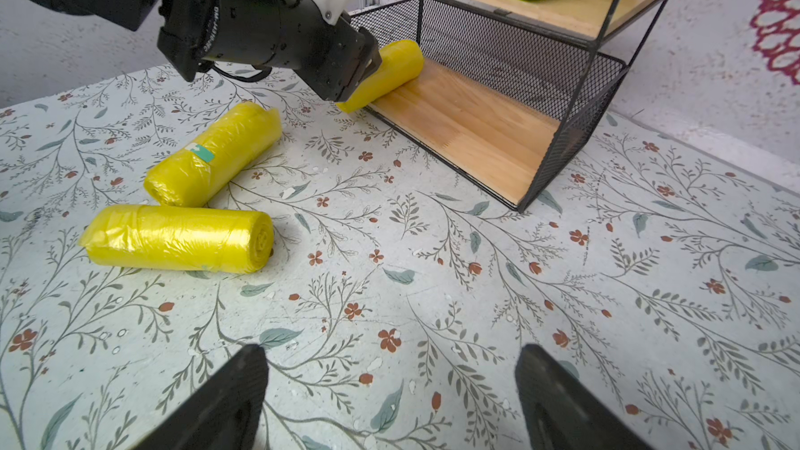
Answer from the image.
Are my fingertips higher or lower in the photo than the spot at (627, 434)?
In the photo, the fingertips appear higher than the spot at (627, 434).
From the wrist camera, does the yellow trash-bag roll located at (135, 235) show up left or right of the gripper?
From what I can see, left.
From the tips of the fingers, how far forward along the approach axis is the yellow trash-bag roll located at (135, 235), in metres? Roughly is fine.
Still 0.13m.
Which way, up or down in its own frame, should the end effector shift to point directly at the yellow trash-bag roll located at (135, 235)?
Shift down.
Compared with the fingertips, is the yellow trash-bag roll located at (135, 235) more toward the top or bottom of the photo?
The yellow trash-bag roll located at (135, 235) is nearer the top of the photo than the fingertips.
